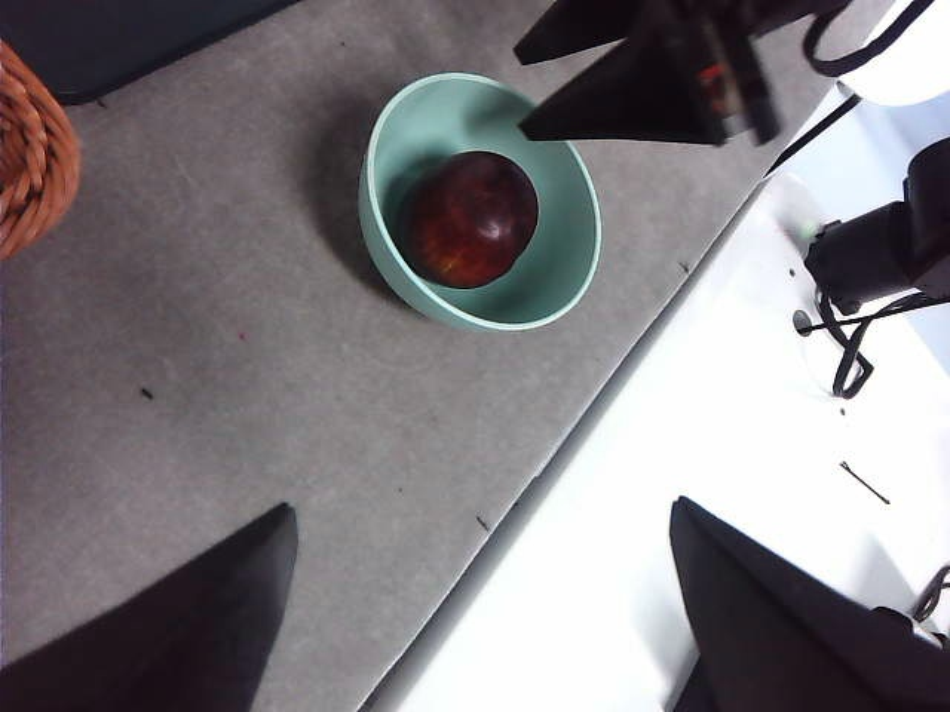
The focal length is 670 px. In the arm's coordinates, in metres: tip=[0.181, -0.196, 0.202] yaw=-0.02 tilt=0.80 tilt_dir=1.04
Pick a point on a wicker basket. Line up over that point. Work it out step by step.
Wicker basket: at (37, 137)
Where the gripper would land: (291, 553)
Offset right in the picture ≈ -0.102 m
Offset up in the picture ≈ 0.120 m
Picture right, in the arm's axes = (cos(yaw), sin(yaw)) = (cos(-0.02), sin(-0.02)) = (1.000, -0.020)
Picture up, in the arm's axes = (-sin(yaw), cos(yaw)) = (0.020, 1.000)
Move = offset right × picture right + offset up × picture up = -0.102 × (1.000, -0.020) + 0.120 × (0.020, 1.000) = (-0.100, 0.122) m
Target = tip + move = (0.181, -0.196) + (-0.100, 0.122) = (0.081, -0.074) m
Length of the move = √((-0.100)² + 0.122²) = 0.158 m
Lined up before the move (within 0.02 m)? 0.158 ≥ 0.02, so no
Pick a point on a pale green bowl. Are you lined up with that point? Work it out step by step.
Pale green bowl: at (447, 114)
Where the gripper would land: (291, 553)
Offset right in the picture ≈ 0.049 m
Offset up in the picture ≈ 0.204 m
Picture right, in the arm's axes = (cos(yaw), sin(yaw)) = (cos(-0.02), sin(-0.02)) = (1.000, -0.020)
Picture up, in the arm's axes = (-sin(yaw), cos(yaw)) = (0.020, 1.000)
Move = offset right × picture right + offset up × picture up = 0.049 × (1.000, -0.020) + 0.204 × (0.020, 1.000) = (0.053, 0.203) m
Target = tip + move = (0.181, -0.196) + (0.053, 0.203) = (0.234, 0.007) m
Length of the move = √(0.053² + 0.203²) = 0.210 m
Lined up (within 0.02 m)? 0.210 ≥ 0.02, so no
